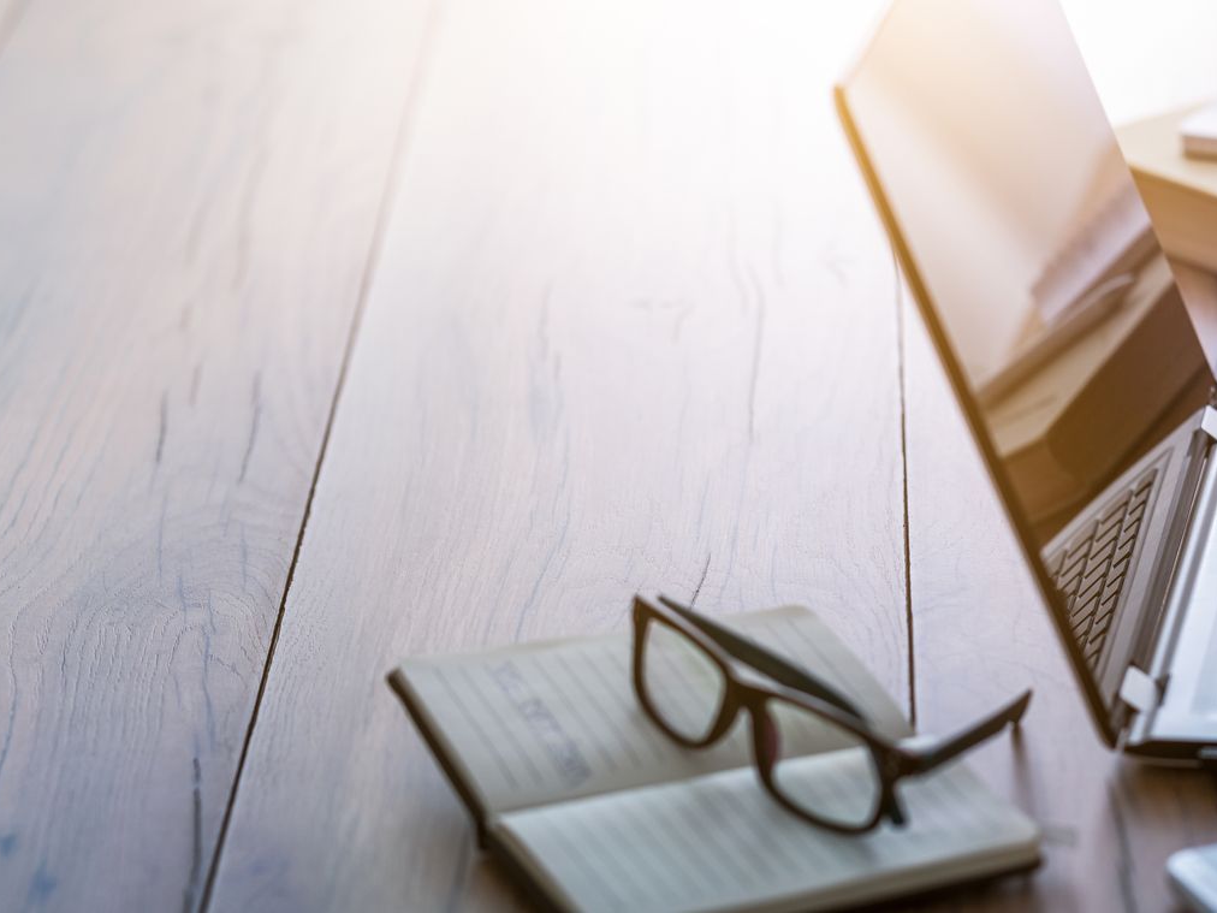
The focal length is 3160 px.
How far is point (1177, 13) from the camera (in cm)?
168.8
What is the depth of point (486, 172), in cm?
148.7
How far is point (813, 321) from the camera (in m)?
1.331
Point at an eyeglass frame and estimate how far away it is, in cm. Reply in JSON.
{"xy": [796, 697], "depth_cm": 89.9}
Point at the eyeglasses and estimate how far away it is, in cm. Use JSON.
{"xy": [784, 717], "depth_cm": 95.3}
